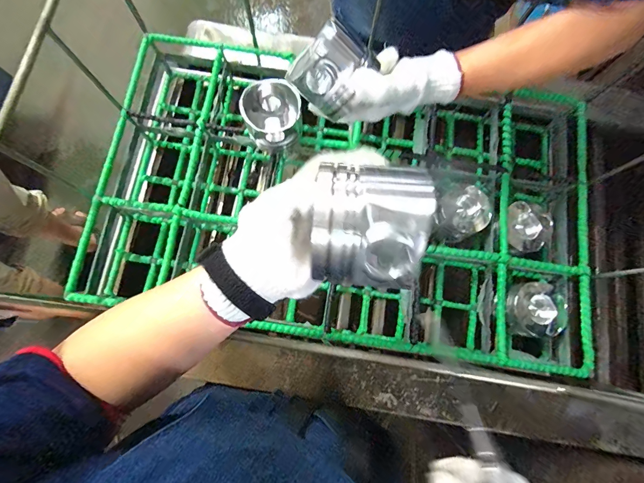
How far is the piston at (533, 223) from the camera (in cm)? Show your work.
Endpoints: (525, 201), (525, 253)
Real size ≈ 9.2 cm
Size in pixels = 253 - 201 = 52 px
Focal length ≈ 330 px
Depth = focal length · real size / size in pixels = 330 · 9.2 / 52 = 58.4 cm
